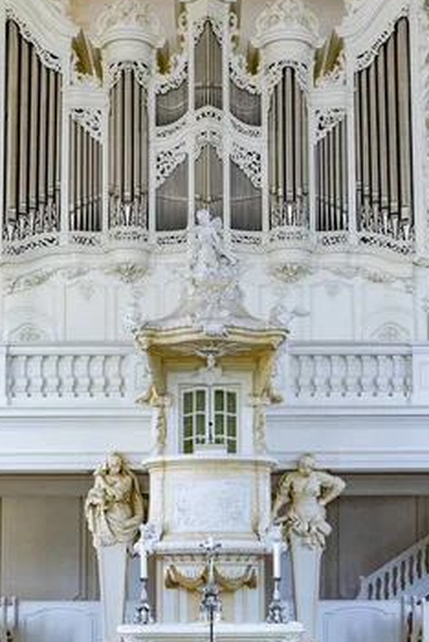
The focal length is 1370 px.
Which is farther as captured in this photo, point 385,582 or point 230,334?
point 385,582

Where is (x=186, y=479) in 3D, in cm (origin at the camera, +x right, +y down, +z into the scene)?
(-23, 127, 1096)

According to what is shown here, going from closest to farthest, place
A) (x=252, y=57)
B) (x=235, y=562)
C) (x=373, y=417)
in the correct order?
(x=235, y=562)
(x=373, y=417)
(x=252, y=57)

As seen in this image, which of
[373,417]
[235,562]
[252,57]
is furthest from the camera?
[252,57]

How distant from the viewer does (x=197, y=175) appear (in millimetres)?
14765

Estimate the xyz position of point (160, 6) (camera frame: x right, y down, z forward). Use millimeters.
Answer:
(-701, -4077, 17811)

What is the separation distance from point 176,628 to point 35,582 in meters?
7.43

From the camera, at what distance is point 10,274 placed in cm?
1461

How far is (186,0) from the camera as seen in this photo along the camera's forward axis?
1551 centimetres

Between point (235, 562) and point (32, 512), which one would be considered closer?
point (235, 562)

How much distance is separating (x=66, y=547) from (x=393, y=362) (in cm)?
585

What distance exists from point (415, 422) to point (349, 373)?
0.77m

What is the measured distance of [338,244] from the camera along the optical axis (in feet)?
48.0

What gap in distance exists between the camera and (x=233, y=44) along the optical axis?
1562 centimetres

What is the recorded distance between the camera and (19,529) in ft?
56.3

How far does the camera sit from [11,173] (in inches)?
578

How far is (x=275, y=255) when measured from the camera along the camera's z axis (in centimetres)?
1455

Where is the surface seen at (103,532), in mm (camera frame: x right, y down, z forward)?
(-1029, 1964, 12751)

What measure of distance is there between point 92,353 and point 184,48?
422 centimetres

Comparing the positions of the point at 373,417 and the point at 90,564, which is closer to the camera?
the point at 373,417

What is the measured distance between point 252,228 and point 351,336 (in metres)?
1.57

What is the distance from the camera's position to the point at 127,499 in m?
12.7

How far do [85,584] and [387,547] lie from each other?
380cm
